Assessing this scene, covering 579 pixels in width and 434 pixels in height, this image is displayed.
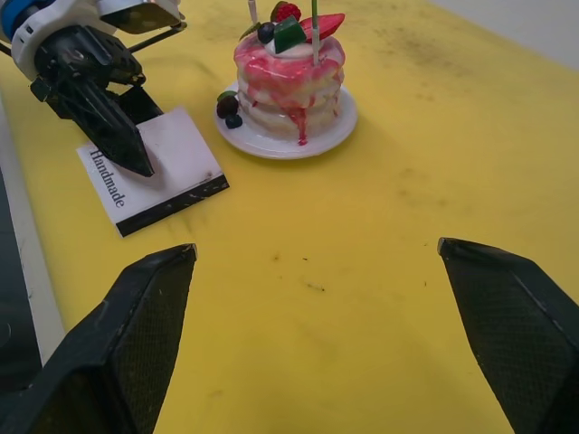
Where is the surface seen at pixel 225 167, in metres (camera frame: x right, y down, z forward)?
(-0.050, -0.036, 0.274)

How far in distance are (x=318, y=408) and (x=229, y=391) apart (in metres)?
0.05

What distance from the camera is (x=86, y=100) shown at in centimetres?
23.8

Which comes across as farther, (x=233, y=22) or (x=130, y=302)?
(x=233, y=22)

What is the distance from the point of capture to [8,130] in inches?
12.87

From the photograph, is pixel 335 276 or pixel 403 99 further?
pixel 403 99

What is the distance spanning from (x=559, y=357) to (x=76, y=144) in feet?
1.11

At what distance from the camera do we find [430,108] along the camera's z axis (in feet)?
1.05

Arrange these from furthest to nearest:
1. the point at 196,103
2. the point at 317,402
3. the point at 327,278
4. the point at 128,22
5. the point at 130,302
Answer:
the point at 196,103
the point at 128,22
the point at 327,278
the point at 317,402
the point at 130,302

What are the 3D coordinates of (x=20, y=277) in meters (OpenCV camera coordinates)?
(-0.177, 0.041, 0.228)

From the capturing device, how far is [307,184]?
0.27 metres

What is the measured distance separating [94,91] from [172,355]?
0.22 meters

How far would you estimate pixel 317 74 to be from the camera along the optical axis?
0.24 metres

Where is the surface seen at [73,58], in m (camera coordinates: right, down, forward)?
(-0.147, -0.106, 0.236)

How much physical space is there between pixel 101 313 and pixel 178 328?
2.8 cm

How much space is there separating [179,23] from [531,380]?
1.066ft

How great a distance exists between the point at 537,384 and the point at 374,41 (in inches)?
15.95

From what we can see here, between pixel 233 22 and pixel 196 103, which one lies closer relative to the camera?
pixel 196 103

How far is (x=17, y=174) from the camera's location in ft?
0.95

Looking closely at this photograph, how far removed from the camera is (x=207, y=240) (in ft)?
0.77

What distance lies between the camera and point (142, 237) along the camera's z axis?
0.778 ft

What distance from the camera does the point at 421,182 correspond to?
265mm

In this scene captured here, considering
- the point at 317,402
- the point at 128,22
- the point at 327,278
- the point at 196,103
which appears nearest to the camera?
the point at 317,402
